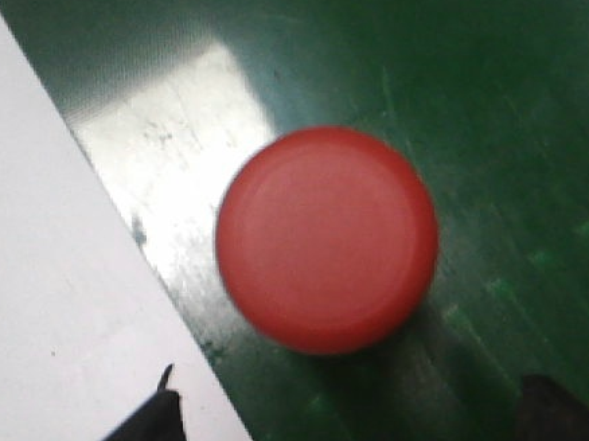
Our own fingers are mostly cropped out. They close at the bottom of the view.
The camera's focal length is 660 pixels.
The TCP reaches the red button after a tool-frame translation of 6 mm left, 40 mm up and 3 mm back.
